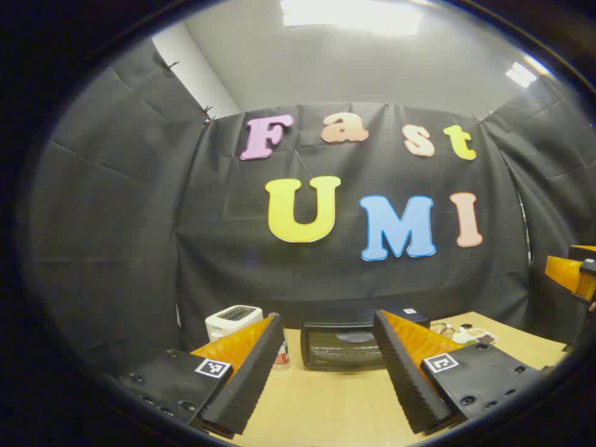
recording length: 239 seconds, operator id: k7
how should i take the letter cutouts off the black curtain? peel gently from the edges
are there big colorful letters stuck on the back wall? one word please yes
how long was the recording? 239 seconds
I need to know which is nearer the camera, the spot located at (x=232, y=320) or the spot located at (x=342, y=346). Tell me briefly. The spot located at (x=342, y=346) is closest.
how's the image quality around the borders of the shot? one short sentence the corners are black and the view is curved like a fisheye lens.
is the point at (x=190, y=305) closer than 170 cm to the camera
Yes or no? yes
